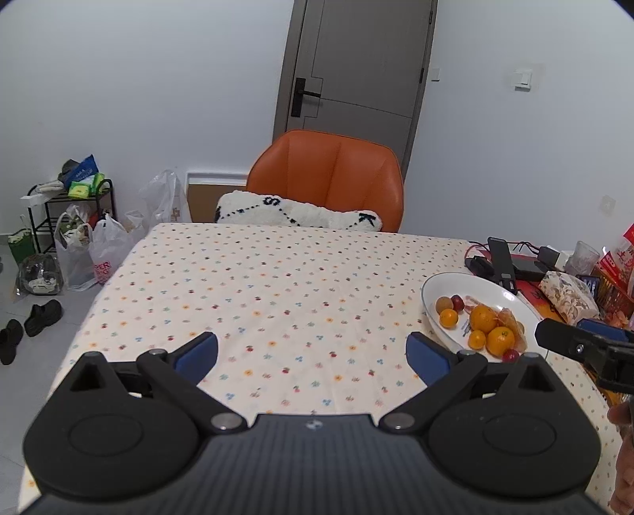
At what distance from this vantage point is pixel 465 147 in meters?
1.276

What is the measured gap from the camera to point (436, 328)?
0.319 m

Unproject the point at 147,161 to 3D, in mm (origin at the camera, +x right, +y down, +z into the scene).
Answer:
(-1010, -629, 1507)

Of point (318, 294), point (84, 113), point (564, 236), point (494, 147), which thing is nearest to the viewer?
point (318, 294)

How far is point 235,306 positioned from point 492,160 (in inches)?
50.82

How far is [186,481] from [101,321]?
337 mm

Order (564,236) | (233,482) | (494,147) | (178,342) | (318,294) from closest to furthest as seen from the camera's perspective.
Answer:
(233,482) → (178,342) → (318,294) → (564,236) → (494,147)

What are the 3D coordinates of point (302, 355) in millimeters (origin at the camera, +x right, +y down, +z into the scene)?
(-13, 97, 305)

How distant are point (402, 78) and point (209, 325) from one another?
1.856 metres

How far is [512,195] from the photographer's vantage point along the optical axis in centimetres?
101.0

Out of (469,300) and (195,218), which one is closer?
(469,300)

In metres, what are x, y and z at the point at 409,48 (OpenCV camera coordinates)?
(0.605, -1.363, 1.419)

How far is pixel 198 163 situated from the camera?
159.8cm

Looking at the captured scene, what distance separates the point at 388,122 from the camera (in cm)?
167.1

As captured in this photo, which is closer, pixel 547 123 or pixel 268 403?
pixel 268 403

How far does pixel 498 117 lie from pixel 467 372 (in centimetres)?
141.9

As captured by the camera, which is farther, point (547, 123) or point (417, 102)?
point (417, 102)

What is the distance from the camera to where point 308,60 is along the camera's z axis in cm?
139.2

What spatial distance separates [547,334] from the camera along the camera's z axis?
0.141 m

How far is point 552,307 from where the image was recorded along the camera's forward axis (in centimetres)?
46.9

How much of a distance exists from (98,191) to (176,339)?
1.591 m

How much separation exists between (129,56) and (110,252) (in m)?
1.152

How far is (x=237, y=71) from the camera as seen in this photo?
1360 millimetres
